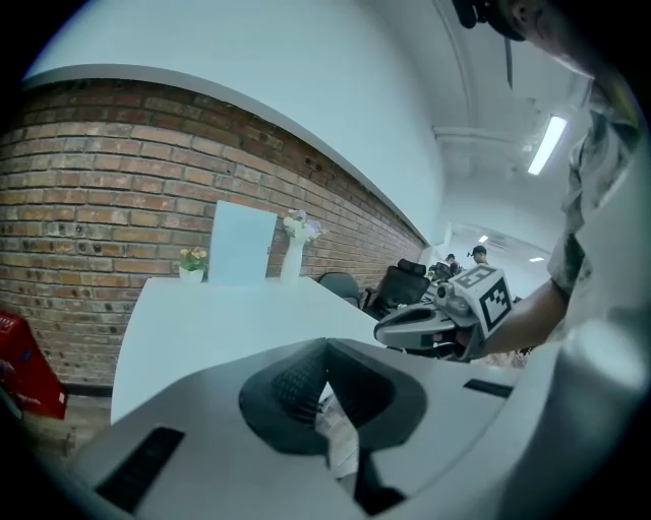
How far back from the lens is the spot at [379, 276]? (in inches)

69.7 inches

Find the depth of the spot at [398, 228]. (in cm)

172.4 centimetres

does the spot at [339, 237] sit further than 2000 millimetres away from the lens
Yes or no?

no

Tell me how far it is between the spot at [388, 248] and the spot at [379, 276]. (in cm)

35.1 centimetres

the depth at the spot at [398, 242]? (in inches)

73.1 inches

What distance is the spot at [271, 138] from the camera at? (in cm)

55.1 centimetres

